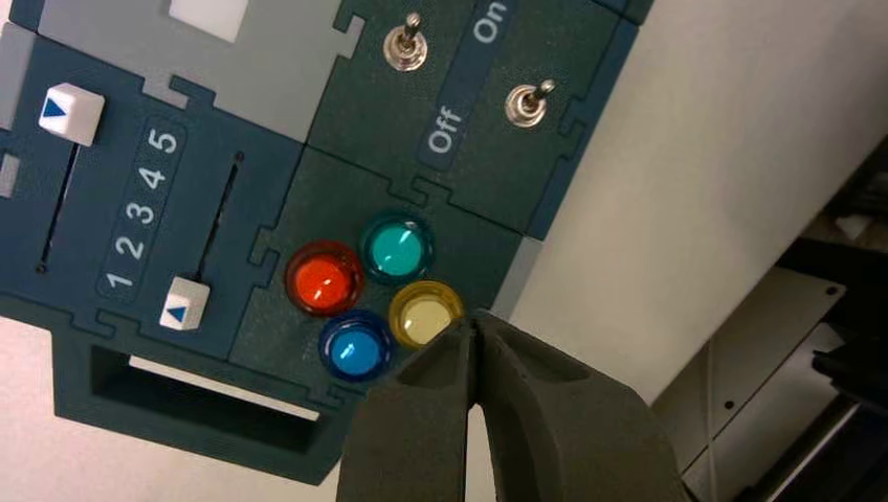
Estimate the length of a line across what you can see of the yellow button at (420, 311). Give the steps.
Actual size ≈ 3.3 cm
Edges: (391, 332), (453, 288)
Size in the image = sqrt((453 - 391)^2 + (332 - 288)^2) = 76 px
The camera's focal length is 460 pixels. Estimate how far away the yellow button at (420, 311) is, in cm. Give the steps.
Distance from the camera = focal length * actual size / size in the image = 460 * 3.3 / 76 = 20.0 cm
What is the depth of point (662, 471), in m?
0.07
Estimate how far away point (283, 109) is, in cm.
17.7
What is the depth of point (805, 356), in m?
0.42
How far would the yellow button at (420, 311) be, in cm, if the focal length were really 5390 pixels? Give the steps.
Distance from the camera = focal length * actual size / size in the image = 5390 * 3.3 / 76 = 234.0 cm
